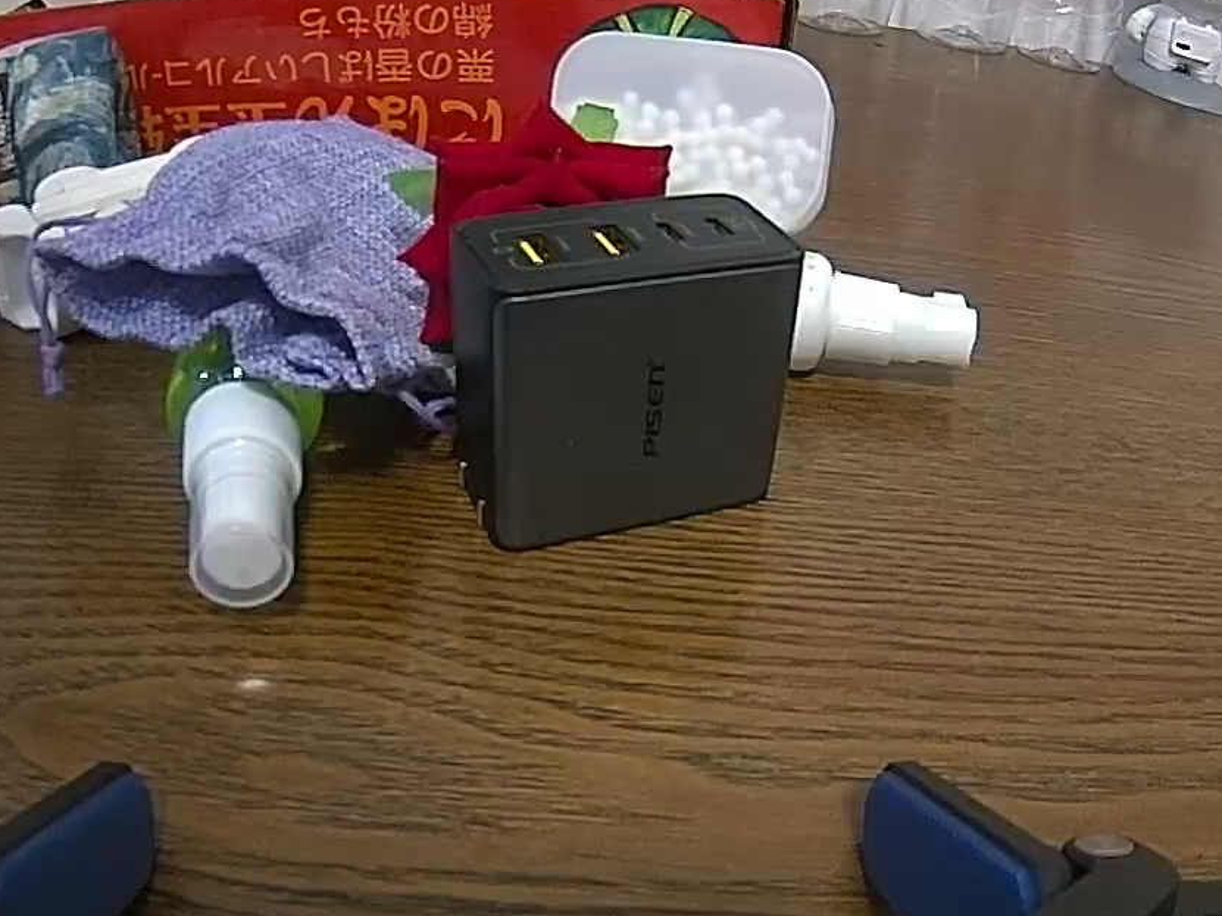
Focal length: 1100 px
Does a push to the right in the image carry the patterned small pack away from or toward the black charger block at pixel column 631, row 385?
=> toward
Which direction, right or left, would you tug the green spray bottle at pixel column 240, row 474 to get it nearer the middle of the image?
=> right
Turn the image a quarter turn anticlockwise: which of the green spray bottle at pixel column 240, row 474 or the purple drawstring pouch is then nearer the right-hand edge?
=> the green spray bottle
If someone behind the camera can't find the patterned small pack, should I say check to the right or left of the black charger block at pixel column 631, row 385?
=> left
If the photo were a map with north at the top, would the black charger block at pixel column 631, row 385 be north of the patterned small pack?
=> no
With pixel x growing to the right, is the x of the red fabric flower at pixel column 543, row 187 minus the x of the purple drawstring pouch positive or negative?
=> positive
